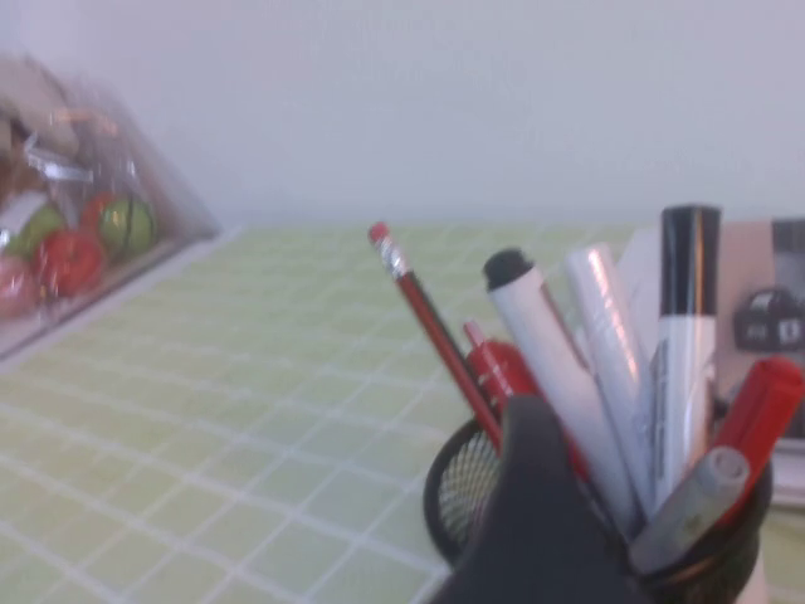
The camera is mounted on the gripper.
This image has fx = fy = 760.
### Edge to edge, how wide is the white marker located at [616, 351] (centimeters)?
around 1.5 centimetres

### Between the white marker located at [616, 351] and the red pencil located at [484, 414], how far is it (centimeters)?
around 4.4 centimetres

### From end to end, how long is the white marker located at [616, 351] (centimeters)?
around 6.6 centimetres

